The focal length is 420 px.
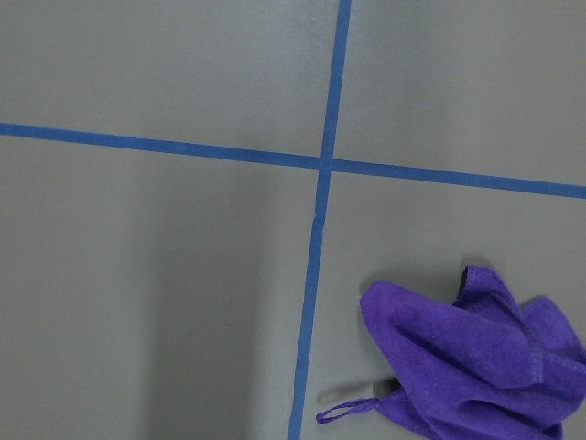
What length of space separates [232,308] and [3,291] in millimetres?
191

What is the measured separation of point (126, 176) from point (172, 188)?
0.129 feet

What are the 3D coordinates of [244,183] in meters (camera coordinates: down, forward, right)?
(-0.029, 0.347, -0.041)

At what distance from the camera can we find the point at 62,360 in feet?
1.14

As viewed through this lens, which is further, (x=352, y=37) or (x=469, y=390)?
(x=352, y=37)

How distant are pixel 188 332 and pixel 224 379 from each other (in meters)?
0.05

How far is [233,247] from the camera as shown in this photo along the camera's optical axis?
346mm

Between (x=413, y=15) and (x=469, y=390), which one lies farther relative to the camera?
(x=413, y=15)

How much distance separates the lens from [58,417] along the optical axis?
0.35m

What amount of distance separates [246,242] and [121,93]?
6.37 inches

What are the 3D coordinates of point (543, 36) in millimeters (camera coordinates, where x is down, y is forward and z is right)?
(-149, 344, 203)

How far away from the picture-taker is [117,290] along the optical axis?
348mm

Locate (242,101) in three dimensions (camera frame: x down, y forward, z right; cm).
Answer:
(-9.6, 34.8, -4.3)

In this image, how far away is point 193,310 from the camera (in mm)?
346

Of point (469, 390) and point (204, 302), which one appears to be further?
point (204, 302)

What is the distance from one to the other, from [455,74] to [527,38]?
0.217 ft

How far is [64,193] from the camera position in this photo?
0.35 meters

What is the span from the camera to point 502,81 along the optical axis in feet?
1.13

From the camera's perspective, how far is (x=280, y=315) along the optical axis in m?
0.34

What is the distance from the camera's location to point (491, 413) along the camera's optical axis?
31.4 centimetres

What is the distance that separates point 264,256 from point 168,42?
0.19 metres
